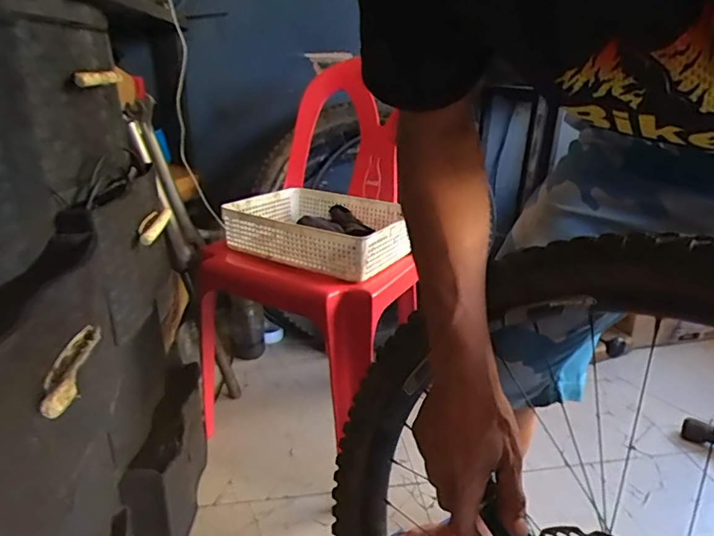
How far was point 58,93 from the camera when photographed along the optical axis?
55.9cm

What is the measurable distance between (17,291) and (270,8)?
1293mm

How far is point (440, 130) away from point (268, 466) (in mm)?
823

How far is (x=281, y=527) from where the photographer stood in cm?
87.3

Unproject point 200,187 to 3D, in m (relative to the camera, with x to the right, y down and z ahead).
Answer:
(-0.420, -0.216, 1.317)

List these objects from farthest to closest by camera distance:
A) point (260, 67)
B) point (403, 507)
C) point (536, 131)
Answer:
point (260, 67), point (536, 131), point (403, 507)

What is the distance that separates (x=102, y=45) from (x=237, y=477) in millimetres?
797

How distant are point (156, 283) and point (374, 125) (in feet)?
1.963

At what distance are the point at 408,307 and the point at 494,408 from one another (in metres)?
0.706

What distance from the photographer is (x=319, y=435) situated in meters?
1.075

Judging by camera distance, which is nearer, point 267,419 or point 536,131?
point 267,419

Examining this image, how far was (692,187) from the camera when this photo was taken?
44.0 centimetres

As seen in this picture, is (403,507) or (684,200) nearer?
(684,200)

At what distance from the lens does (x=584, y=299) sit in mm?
430

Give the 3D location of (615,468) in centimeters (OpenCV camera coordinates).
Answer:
(53.8, 41.7, 102.2)

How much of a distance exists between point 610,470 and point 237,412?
2.705 ft

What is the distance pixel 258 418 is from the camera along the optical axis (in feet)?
3.745

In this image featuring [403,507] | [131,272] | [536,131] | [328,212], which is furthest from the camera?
[536,131]

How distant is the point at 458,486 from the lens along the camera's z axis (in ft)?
1.393

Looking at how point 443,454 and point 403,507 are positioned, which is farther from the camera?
point 403,507

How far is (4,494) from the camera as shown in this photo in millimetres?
346

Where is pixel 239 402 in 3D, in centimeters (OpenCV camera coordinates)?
(-28.4, 32.6, 119.0)

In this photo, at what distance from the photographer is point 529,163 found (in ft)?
4.238
